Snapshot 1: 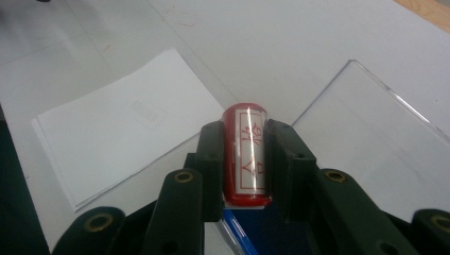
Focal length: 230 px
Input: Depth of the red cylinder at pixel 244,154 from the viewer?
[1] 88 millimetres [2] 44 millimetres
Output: [1] 88 millimetres
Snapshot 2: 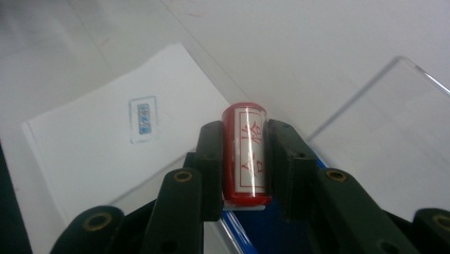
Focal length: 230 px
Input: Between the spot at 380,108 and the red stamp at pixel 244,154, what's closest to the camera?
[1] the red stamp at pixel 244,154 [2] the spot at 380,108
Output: [1] the red stamp at pixel 244,154
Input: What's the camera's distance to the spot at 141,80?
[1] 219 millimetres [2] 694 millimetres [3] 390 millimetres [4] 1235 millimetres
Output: [1] 219 millimetres
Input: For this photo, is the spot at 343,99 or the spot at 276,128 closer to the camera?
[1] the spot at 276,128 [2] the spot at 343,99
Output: [1] the spot at 276,128
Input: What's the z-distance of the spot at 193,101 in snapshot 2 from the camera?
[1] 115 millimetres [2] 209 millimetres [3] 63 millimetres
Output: [2] 209 millimetres
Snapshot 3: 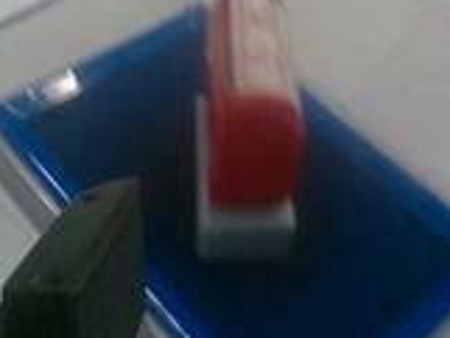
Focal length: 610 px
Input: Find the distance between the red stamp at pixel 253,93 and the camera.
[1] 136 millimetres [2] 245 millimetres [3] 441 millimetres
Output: [1] 136 millimetres
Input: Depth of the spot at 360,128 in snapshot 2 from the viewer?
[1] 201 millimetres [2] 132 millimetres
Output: [1] 201 millimetres
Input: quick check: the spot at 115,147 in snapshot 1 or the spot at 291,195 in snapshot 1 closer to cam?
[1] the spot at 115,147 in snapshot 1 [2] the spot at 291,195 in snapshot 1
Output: [2] the spot at 291,195 in snapshot 1
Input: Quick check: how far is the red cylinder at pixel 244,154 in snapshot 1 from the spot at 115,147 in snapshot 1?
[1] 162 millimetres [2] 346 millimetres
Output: [1] 162 millimetres
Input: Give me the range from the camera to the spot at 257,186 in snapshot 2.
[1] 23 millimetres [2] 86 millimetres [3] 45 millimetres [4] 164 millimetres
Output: [2] 86 millimetres
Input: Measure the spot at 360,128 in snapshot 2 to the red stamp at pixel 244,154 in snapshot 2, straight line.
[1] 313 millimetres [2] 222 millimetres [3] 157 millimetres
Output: [3] 157 millimetres
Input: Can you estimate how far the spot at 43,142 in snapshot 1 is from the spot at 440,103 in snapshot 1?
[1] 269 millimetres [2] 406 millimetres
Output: [2] 406 millimetres
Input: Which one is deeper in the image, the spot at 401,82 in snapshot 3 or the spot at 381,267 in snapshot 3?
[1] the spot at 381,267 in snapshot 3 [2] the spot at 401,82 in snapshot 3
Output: [2] the spot at 401,82 in snapshot 3
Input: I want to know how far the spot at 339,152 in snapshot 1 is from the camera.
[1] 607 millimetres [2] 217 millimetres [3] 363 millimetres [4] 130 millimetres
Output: [2] 217 millimetres
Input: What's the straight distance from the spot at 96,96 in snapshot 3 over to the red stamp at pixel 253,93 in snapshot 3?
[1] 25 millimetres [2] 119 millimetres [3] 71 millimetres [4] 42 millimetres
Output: [3] 71 millimetres
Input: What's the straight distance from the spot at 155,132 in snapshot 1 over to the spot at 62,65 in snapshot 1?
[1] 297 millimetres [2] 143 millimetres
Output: [2] 143 millimetres
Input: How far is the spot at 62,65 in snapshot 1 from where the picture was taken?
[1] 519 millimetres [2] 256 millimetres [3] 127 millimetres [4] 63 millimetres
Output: [2] 256 millimetres
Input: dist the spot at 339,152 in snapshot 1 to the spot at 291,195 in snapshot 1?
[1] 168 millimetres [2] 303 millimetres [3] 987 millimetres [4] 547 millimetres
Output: [1] 168 millimetres
